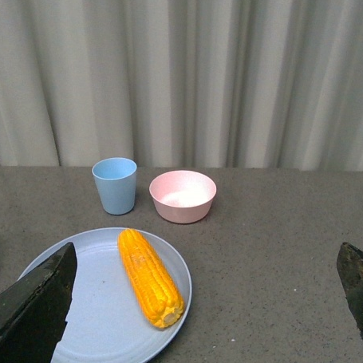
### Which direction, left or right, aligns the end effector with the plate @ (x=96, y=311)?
Left

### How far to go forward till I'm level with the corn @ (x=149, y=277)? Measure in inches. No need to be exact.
Roughly 8 in

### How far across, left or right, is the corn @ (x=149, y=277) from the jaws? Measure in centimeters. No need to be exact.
4 cm to the left

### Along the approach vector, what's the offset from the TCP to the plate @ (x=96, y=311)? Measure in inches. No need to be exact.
Roughly 7 in

